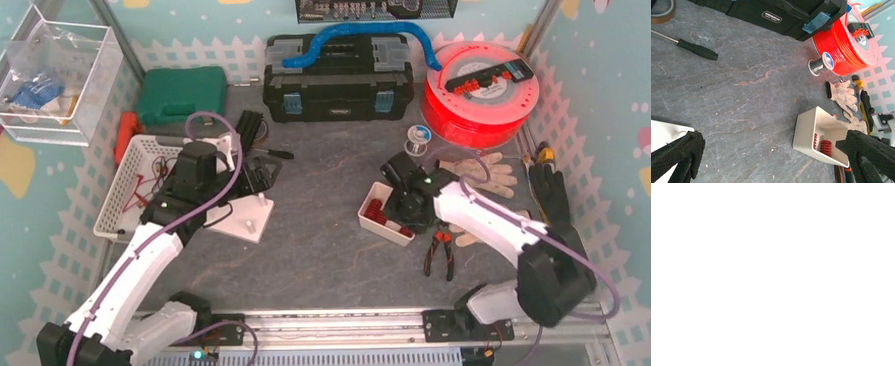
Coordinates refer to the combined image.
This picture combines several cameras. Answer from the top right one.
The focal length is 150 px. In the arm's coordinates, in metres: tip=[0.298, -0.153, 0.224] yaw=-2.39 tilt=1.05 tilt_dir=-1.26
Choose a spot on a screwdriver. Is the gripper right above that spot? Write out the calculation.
Screwdriver: pixel (697, 50)
Going straight down, the gripper lands at: (702, 156)
Error right in the picture ≈ -0.053 m
Error up in the picture ≈ 0.194 m
Picture right, in the arm's axes = (cos(yaw), sin(yaw)) = (cos(-2.39), sin(-2.39)) = (-0.731, -0.683)
Picture up, in the arm's axes = (-sin(yaw), cos(yaw)) = (0.683, -0.731)
Move = error right × picture right + error up × picture up = -0.053 × (-0.731, -0.683) + 0.194 × (0.683, -0.731) = (0.171, -0.106) m
Goal = tip + move = (0.298, -0.153) + (0.171, -0.106) = (0.469, -0.259) m
Length of the move = √(0.171² + (-0.106)²) = 0.201 m
Lined up (within 0.02 m)? 0.201 ≥ 0.02, so no
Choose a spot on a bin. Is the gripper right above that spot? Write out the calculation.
Bin: pixel (811, 130)
Going straight down, the gripper lands at: (702, 156)
Error right in the picture ≈ 0.216 m
Error up in the picture ≈ 0.063 m
Picture right, in the arm's axes = (cos(yaw), sin(yaw)) = (cos(-2.39), sin(-2.39)) = (-0.731, -0.683)
Picture up, in the arm's axes = (-sin(yaw), cos(yaw)) = (0.683, -0.731)
Move = error right × picture right + error up × picture up = 0.216 × (-0.731, -0.683) + 0.063 × (0.683, -0.731) = (-0.115, -0.194) m
Goal = tip + move = (0.298, -0.153) + (-0.115, -0.194) = (0.183, -0.347) m
Length of the move = √((-0.115)² + (-0.194)²) = 0.226 m
Lined up (within 0.02 m)? 0.226 ≥ 0.02, so no
